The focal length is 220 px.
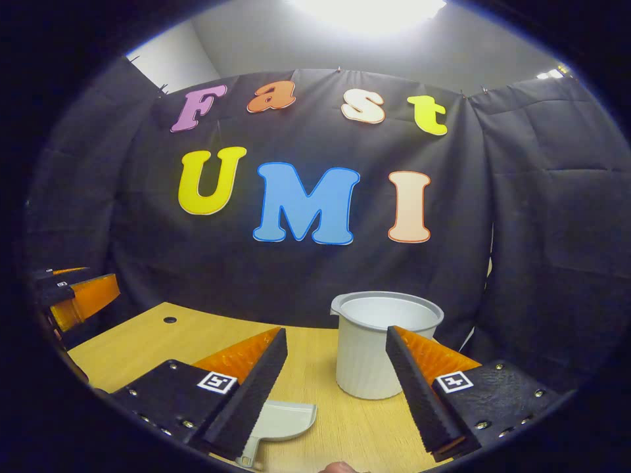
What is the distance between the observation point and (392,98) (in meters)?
0.689

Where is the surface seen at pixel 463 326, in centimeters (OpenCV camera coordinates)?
(64.6, 45.8, 67.9)

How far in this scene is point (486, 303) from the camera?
637mm

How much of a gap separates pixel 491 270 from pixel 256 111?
4.121 ft

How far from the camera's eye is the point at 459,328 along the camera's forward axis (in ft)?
2.230

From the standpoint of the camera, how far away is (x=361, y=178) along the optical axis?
27.40 inches

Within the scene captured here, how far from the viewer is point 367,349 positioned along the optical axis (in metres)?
0.292

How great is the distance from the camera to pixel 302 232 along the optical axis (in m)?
0.699

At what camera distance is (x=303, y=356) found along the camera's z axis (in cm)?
49.6

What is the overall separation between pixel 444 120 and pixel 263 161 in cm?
81.5

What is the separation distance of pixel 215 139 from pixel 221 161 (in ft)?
0.455

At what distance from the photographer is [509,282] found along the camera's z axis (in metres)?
0.538

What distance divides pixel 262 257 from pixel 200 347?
1.300 feet

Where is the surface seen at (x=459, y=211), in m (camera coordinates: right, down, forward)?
(0.558, -0.118, 0.679)

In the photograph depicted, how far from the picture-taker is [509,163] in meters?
0.555

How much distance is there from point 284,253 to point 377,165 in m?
0.479

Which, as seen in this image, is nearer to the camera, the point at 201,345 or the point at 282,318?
the point at 201,345

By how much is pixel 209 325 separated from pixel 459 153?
123.1cm

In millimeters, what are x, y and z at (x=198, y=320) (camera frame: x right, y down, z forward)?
(-429, 330, 611)

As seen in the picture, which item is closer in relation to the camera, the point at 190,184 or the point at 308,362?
the point at 308,362
